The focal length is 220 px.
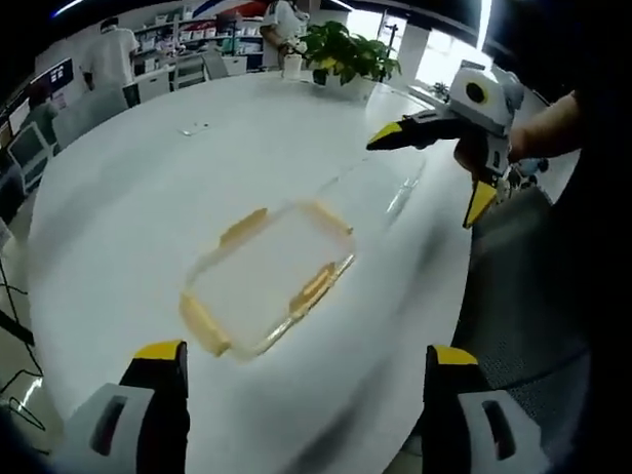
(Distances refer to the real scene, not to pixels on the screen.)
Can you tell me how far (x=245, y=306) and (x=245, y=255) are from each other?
57mm

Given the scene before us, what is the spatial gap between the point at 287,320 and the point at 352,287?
0.252ft

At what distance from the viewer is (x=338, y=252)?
0.813 ft

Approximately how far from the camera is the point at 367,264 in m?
0.247

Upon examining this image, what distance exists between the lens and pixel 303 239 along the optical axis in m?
0.251

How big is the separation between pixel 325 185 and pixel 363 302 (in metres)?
0.186

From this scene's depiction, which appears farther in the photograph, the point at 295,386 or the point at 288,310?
the point at 288,310

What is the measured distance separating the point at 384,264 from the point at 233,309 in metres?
0.176

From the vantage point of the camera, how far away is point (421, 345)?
192 millimetres

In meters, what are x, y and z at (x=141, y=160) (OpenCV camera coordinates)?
(-0.343, -0.156, 0.306)

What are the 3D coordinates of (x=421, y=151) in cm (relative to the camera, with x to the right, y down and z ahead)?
(29.6, -24.2, 52.6)

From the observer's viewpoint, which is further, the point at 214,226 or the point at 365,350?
the point at 214,226

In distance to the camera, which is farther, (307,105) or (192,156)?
(307,105)

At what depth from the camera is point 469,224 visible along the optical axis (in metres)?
0.150

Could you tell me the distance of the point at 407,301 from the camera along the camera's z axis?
22.4 cm

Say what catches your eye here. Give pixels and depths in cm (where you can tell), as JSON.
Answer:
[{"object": "grey chair", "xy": [91, 119]}, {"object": "white bench", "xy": [139, 187], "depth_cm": 26.1}]

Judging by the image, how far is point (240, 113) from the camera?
0.479 m

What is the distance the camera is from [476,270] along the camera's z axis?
0.307 meters
